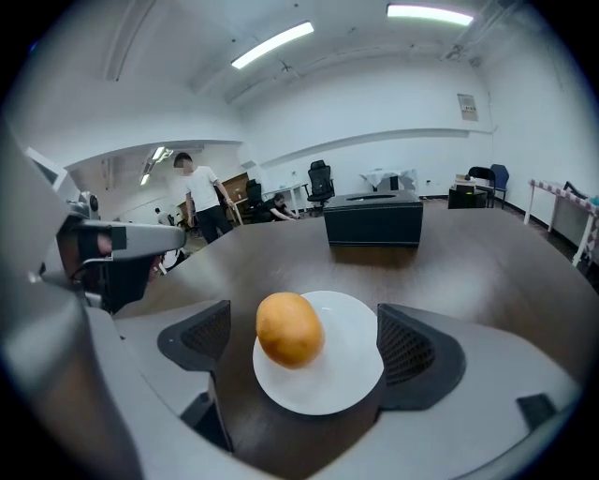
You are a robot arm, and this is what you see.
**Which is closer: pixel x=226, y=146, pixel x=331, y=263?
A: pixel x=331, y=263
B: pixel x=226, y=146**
A

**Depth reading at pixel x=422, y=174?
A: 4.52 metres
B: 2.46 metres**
B

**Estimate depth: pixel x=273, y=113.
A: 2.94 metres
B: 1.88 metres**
A

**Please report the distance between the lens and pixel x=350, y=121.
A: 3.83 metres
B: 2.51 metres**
B

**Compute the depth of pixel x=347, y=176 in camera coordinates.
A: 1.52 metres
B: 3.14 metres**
B

